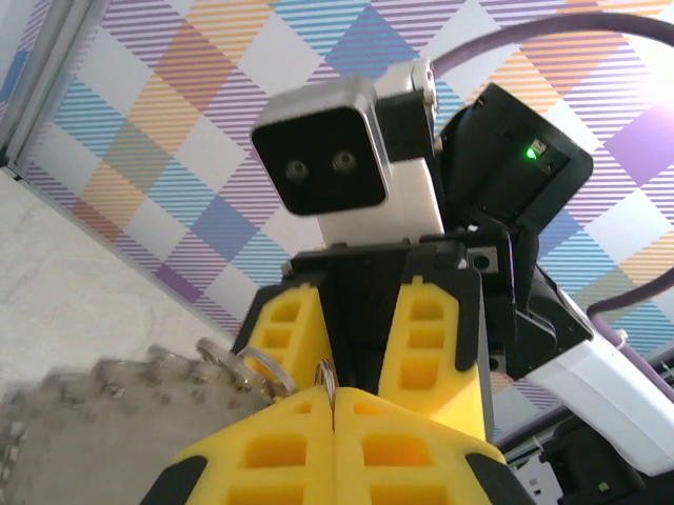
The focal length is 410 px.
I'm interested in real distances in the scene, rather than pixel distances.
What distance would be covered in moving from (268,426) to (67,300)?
0.59 metres

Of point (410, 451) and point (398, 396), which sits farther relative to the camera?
point (398, 396)

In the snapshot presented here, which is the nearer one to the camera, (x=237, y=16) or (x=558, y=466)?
(x=558, y=466)

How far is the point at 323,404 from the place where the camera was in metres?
0.08

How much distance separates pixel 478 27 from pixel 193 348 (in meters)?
0.60

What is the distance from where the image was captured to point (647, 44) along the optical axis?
1.625 ft

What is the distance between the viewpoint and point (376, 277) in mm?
165

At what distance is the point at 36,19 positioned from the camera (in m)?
0.53

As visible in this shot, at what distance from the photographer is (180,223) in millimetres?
698

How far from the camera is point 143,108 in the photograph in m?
0.62

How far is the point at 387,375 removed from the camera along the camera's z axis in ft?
0.37

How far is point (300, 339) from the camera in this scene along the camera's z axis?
133 mm

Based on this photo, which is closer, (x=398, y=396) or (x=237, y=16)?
(x=398, y=396)

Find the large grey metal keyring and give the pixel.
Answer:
(270, 368)

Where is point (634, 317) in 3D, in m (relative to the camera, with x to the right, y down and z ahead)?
(0.492, 0.103, 0.664)

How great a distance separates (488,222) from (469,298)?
9.7 cm

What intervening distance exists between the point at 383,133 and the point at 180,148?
568 millimetres

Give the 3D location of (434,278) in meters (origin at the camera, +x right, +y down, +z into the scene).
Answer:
(0.034, 0.008, 0.138)
